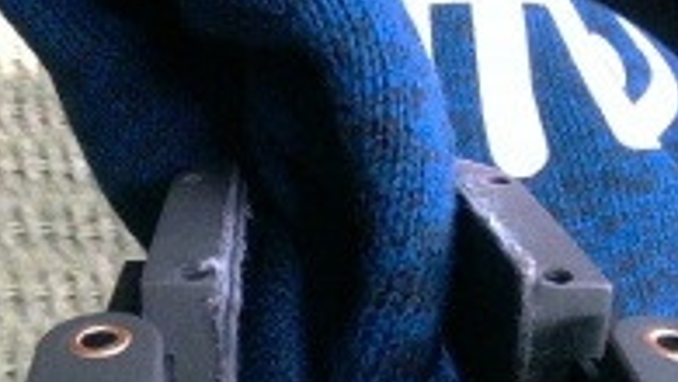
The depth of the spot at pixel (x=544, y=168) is 13.3 cm.
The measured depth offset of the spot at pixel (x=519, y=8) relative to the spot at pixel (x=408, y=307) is 6.7 cm.
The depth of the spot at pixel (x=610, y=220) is 13.7 cm.
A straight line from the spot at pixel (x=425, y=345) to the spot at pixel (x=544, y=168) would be 5.6 cm long.
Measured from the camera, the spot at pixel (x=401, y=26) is 8.6 cm away.
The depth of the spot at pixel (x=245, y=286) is 9.4 cm.
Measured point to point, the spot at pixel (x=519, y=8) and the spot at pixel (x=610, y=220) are 4.7 cm apart.
